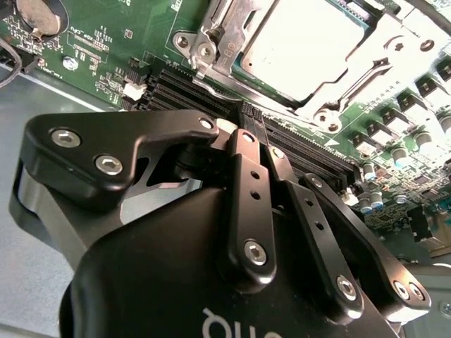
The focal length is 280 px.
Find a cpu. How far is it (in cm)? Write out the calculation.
Pixel: (303, 42)
Endpoints: (266, 22), (342, 72)
Apparent size = sqrt((342 - 266)^2 + (72 - 22)^2) = 91 px
True size ≈ 4.3 cm
Distance = focal length * true size / apparent size = 280 * 4.3 / 91 = 13.2 cm
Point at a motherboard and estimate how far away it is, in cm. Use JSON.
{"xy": [120, 36], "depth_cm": 14.2}
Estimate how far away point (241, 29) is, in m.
0.122
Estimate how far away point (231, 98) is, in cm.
15.7
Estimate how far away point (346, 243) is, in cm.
10.8
